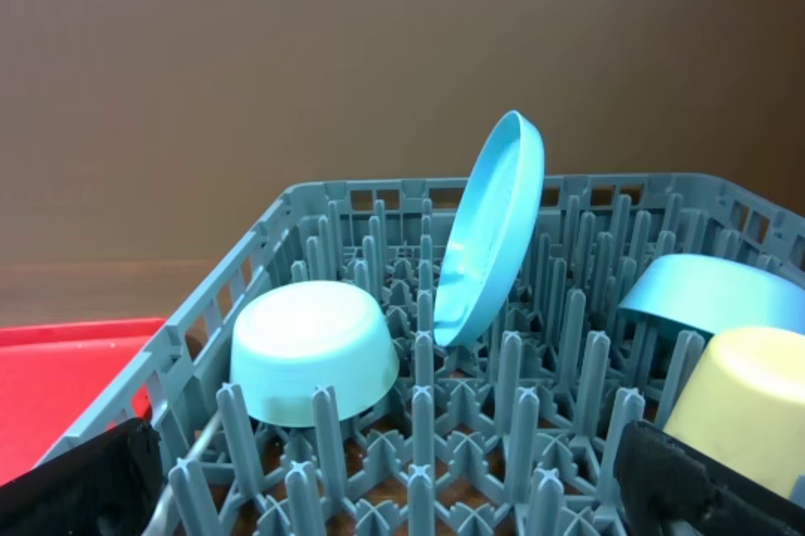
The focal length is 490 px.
- gripper advance to level with the blue bowl at pixel (701, 292): 187 mm
- lateral correction for the blue bowl at pixel (701, 292): Right
